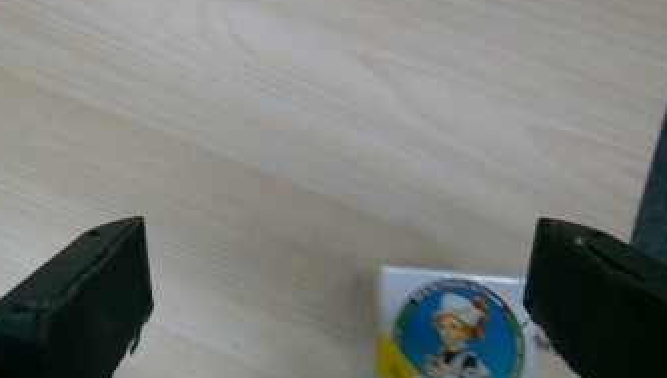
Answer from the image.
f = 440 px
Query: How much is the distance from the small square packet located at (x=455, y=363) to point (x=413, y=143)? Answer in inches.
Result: The distance is about 4.3 in.
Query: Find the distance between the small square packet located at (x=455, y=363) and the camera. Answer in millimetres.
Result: Looks like 124 mm.
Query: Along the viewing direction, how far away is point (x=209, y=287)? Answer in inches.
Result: Depth: 7.3 in.
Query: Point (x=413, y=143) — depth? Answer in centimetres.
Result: 20.7 cm from the camera.
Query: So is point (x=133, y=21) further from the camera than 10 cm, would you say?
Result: yes
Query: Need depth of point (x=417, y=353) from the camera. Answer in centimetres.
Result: Roughly 12.4 cm.
